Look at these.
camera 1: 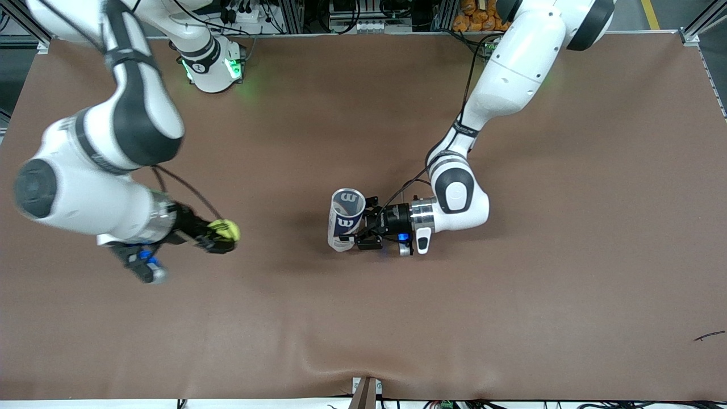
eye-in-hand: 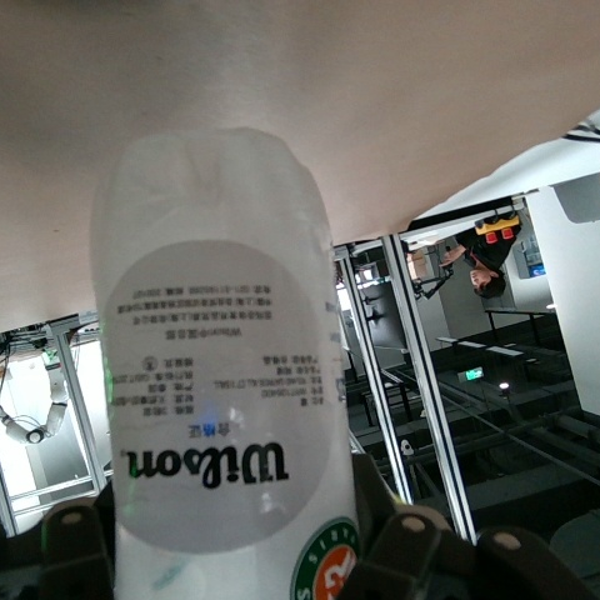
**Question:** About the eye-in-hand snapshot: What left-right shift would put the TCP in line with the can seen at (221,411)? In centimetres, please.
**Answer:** left 0.3

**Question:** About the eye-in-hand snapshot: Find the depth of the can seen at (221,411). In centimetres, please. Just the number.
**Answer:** 10.8

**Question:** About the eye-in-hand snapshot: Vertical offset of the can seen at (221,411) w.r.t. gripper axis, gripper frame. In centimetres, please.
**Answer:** up 4.3

